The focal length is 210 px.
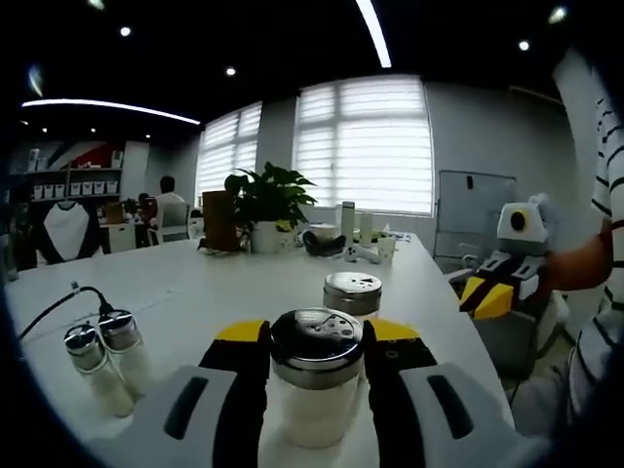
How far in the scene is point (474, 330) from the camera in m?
0.240

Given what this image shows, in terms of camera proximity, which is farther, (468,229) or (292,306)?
(468,229)

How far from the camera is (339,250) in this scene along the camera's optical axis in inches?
29.91

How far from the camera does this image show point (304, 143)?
2.509 meters

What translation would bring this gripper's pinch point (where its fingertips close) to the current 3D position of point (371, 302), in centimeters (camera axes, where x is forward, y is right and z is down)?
(3.7, 4.7, 1.0)

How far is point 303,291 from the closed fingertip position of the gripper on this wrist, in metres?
0.332

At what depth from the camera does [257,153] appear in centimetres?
277.8

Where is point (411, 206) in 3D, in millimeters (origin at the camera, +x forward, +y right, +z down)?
(2043, 1003, -270)

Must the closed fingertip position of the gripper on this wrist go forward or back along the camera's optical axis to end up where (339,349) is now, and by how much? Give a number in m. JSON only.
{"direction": "back", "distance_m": 0.037}

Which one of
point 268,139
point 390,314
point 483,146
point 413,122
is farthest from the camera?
point 268,139

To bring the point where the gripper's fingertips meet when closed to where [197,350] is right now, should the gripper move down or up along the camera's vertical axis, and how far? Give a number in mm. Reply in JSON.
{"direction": "down", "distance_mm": 107}

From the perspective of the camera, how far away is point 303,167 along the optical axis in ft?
8.330

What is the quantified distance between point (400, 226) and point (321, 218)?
93.4 cm

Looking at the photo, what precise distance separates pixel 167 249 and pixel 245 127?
2.920m

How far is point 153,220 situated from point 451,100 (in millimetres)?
3784

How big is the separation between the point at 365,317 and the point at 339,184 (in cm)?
229.3

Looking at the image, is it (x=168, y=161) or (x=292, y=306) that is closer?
(x=292, y=306)

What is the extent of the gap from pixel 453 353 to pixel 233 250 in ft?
2.617

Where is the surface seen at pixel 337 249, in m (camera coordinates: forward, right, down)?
(0.751, 0.070, 0.065)

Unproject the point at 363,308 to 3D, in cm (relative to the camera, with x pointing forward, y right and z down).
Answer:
(15.9, 3.7, 6.4)

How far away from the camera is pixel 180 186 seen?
3.733 metres

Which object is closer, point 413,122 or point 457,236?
point 457,236

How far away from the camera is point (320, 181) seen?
2461mm

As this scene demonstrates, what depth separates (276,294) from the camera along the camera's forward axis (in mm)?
415

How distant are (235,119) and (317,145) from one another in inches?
72.30

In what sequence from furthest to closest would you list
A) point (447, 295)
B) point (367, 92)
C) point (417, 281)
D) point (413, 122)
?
1. point (367, 92)
2. point (413, 122)
3. point (417, 281)
4. point (447, 295)

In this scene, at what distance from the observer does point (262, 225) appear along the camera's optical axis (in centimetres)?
75.7
